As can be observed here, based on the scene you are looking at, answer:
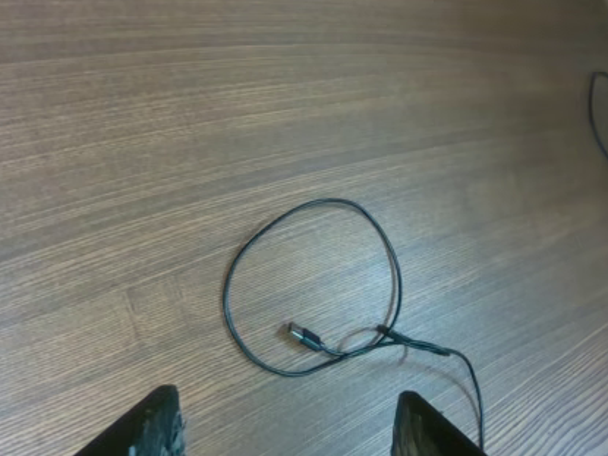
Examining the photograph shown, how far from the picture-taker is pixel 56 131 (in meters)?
0.34

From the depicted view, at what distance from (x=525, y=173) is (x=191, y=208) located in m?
0.44

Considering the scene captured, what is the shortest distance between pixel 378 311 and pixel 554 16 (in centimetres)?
62.6

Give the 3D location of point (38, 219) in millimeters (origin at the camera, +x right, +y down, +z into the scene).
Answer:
(-182, -6, 320)

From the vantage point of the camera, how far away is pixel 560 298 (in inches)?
22.37

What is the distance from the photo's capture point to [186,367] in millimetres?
338

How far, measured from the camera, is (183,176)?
382 mm

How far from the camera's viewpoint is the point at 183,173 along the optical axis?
382 mm

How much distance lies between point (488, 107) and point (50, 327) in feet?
1.80

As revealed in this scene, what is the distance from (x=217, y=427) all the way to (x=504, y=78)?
57.1 cm

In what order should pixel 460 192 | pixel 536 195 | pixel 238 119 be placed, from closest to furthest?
1. pixel 238 119
2. pixel 460 192
3. pixel 536 195

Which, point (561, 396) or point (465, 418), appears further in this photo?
point (561, 396)

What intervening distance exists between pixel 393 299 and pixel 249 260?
14.6cm

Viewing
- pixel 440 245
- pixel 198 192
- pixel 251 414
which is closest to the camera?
pixel 251 414

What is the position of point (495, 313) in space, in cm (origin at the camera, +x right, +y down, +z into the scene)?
(20.4, 9.1, 50.7)

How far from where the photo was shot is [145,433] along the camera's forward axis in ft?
0.23

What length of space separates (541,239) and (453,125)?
0.18 m

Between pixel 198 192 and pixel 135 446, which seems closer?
pixel 135 446

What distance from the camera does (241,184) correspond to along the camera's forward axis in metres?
0.41

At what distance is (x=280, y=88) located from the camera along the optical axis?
456mm

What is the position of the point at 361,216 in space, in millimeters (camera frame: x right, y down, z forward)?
(54, -11, 457)

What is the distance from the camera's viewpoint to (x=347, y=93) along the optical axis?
498mm

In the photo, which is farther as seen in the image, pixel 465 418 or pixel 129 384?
pixel 465 418
